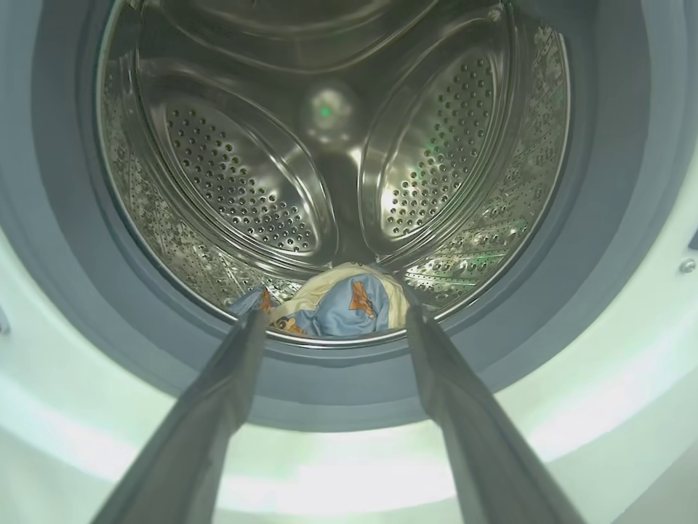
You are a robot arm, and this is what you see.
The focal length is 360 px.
<question>What depth does the camera see the steel drum at pixel (229, 167) at in millimeters?</question>
<answer>Roughly 499 millimeters.</answer>
<question>What depth would a depth sensor at the camera report for the spot at pixel (366, 490) in millimeters?</question>
<answer>277 millimeters or so.</answer>
<question>Which lies at the greater depth: the spot at pixel (590, 129) or the spot at pixel (420, 161)?</question>
<answer>The spot at pixel (420, 161) is further away.</answer>
